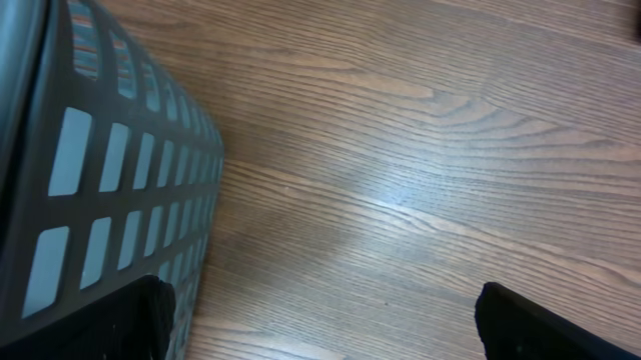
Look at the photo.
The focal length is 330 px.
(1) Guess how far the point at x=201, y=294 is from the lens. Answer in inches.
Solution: approximately 13.2 inches
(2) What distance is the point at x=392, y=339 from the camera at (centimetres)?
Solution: approximately 33.0 centimetres
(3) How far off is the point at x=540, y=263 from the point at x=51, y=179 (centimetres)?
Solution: approximately 38.8 centimetres
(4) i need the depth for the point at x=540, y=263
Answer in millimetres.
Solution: approximately 326 millimetres
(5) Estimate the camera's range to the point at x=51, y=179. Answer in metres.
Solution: approximately 0.091 metres
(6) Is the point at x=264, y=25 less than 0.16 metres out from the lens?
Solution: no
